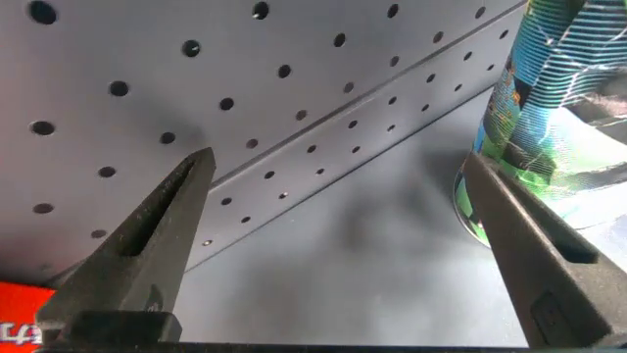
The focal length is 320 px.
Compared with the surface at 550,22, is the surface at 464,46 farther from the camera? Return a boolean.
true
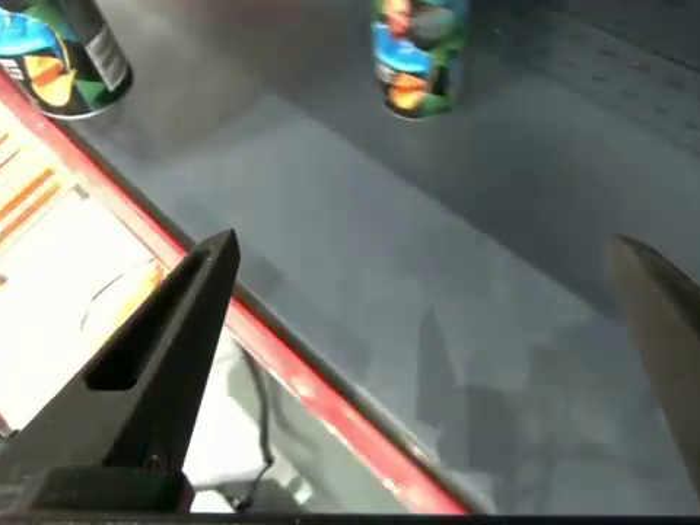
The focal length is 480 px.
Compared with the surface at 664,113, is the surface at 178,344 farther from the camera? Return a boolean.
false
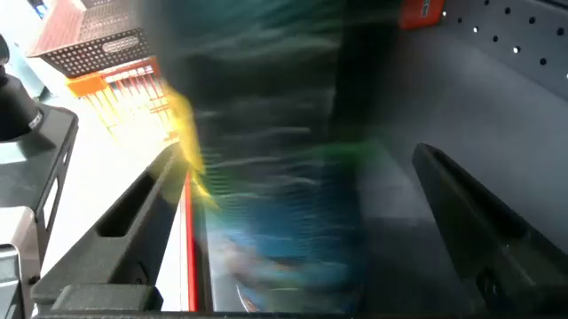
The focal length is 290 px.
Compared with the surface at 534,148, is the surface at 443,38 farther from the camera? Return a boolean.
true
